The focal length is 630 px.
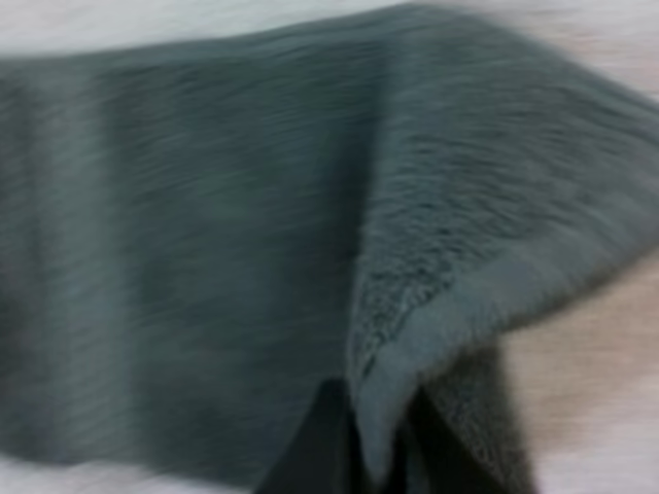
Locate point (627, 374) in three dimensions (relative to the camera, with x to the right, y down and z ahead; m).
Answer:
(0.083, 0.033, 0.180)

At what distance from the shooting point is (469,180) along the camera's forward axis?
0.465 ft

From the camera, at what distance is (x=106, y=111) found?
16.4 cm

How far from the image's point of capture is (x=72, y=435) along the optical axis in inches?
7.22

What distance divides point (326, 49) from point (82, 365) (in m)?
0.109

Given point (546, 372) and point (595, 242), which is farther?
point (546, 372)

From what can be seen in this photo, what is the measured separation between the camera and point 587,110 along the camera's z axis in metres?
0.137

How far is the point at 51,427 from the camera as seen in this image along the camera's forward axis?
0.604 ft

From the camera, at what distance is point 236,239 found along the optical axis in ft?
0.521

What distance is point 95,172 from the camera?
16.7cm

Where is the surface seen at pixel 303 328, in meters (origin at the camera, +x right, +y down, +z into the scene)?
(-0.009, 0.018, 0.159)

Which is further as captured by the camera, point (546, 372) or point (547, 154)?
point (546, 372)

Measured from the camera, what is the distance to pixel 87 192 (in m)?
0.168

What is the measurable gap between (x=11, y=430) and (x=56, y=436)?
0.58 inches

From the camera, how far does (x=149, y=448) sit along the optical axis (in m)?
0.177

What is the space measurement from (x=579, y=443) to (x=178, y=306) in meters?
0.122

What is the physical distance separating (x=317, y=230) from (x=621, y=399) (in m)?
0.102

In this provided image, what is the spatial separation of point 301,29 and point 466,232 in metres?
0.065

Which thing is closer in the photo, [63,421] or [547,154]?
[547,154]

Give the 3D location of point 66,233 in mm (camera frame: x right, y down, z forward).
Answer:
(-74, -6, 172)

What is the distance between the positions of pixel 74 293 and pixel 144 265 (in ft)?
0.079
